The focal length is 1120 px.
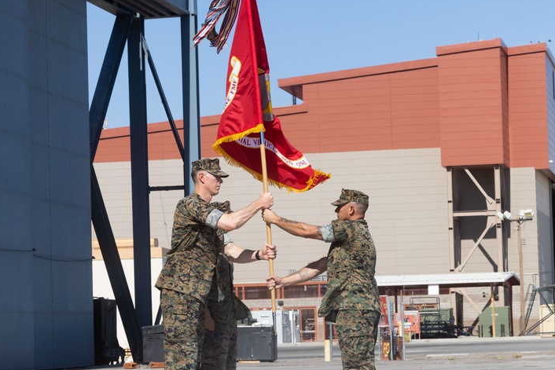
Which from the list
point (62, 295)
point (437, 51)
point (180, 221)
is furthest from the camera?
point (437, 51)

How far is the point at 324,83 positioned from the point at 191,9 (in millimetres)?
36133

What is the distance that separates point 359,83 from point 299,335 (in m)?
16.2

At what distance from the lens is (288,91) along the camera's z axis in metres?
71.2

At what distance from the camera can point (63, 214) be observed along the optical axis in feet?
91.0

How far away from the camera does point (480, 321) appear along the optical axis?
196ft

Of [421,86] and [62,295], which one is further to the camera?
[421,86]

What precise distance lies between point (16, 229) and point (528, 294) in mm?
46546

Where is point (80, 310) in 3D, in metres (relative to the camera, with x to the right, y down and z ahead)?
(-4.98, 3.18, 28.25)

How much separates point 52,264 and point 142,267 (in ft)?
15.1

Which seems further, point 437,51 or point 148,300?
point 437,51

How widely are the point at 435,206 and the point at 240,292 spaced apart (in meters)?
13.0

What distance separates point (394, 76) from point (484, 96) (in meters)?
5.59

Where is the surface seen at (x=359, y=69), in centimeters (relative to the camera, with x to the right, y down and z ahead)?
(491, -691, 6667)

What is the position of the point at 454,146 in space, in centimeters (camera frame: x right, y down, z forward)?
(1040, -226, 6535)

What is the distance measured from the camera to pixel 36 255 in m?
26.3

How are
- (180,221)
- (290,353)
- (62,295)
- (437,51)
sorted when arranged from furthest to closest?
(437,51) > (290,353) > (62,295) > (180,221)

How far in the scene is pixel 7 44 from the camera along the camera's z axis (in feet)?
81.8

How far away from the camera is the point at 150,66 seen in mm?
31609

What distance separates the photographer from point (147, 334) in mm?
26627

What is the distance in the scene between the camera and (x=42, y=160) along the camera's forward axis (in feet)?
88.1

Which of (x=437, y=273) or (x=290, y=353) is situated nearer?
(x=290, y=353)

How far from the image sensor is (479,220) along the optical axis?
67509 mm
